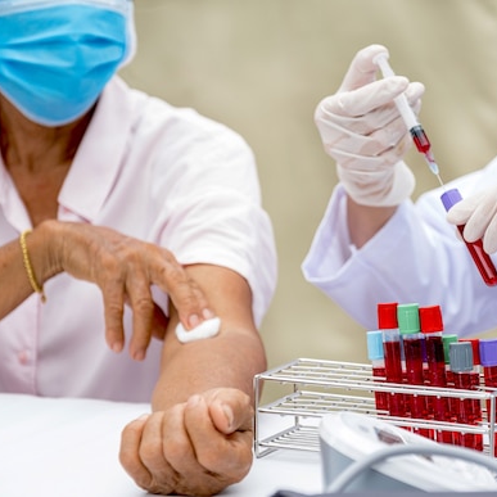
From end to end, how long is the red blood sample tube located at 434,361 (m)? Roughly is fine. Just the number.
0.1
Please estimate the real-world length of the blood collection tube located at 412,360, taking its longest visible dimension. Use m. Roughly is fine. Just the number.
0.1
